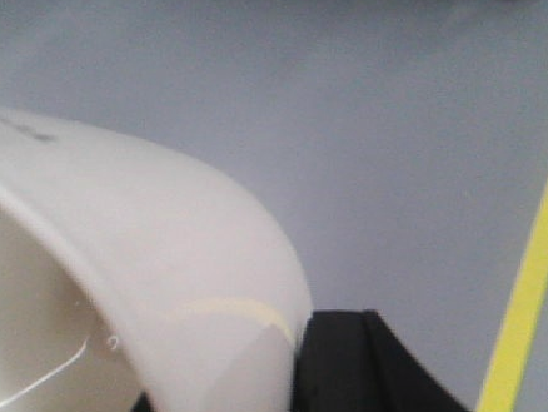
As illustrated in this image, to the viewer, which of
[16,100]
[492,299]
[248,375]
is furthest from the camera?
[16,100]

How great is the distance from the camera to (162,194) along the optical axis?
4.53 inches

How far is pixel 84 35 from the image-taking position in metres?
1.999

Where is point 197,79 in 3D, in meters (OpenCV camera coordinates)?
(-0.221, -0.363, 1.776)

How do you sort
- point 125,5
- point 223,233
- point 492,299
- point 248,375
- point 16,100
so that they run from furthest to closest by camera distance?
point 125,5 → point 16,100 → point 492,299 → point 223,233 → point 248,375

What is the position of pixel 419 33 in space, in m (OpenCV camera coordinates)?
(0.418, -0.497, 1.784)

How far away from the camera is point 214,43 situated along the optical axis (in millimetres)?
1884

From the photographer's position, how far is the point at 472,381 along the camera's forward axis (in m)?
1.122

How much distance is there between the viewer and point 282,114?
1637mm

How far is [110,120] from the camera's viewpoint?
5.575 feet

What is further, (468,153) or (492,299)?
(468,153)

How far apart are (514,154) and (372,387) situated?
1462 millimetres

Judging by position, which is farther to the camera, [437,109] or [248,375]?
[437,109]

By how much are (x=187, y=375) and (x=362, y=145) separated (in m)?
1.467

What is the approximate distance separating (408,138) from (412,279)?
40.9 centimetres

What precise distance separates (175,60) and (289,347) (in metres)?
1.817

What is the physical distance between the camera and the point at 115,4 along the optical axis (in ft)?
6.892

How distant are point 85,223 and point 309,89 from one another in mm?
1633

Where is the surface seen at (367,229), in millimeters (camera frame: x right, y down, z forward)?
(203, 52, 1362)

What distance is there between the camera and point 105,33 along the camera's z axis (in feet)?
6.542

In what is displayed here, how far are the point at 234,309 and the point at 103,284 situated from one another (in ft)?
0.096

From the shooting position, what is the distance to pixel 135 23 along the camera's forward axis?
2.008 meters
